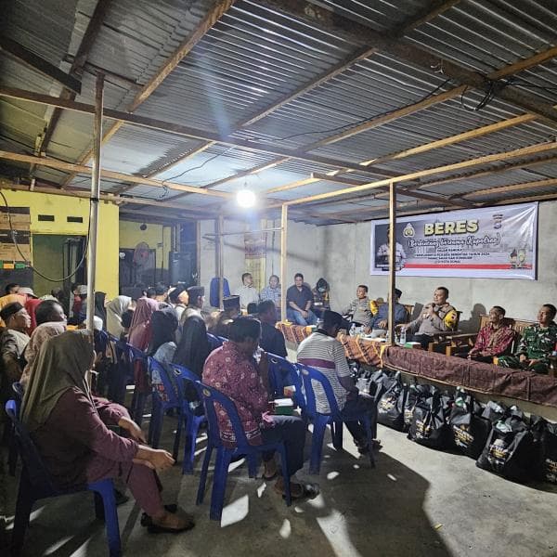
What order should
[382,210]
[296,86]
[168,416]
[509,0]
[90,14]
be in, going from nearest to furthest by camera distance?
1. [509,0]
2. [90,14]
3. [296,86]
4. [168,416]
5. [382,210]

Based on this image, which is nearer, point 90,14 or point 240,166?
point 90,14

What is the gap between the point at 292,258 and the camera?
12.4 metres

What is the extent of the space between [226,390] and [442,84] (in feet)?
9.58

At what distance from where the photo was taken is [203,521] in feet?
10.1

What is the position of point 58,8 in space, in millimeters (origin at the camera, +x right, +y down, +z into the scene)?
(-1480, -1810, 2834)

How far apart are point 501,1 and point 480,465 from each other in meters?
3.77

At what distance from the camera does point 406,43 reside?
106 inches

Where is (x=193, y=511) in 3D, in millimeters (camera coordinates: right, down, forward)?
(-642, 1763, 3189)

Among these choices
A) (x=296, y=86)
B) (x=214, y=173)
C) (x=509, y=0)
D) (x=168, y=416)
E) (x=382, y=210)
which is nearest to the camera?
(x=509, y=0)

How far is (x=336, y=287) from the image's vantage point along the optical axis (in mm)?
12305

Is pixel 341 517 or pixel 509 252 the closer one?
pixel 341 517

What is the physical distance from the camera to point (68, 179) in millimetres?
7438

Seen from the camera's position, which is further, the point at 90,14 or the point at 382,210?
the point at 382,210

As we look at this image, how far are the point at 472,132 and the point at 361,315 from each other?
535 cm

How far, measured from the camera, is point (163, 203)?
8.57 m

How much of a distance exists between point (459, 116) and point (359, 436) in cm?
329

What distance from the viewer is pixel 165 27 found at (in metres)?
2.83

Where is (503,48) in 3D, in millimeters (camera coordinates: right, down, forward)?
(1494, -1525, 2803)

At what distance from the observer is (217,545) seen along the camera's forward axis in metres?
2.81

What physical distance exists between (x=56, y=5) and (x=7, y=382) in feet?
10.2

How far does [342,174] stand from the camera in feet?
21.3

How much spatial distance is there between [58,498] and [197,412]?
1238 millimetres
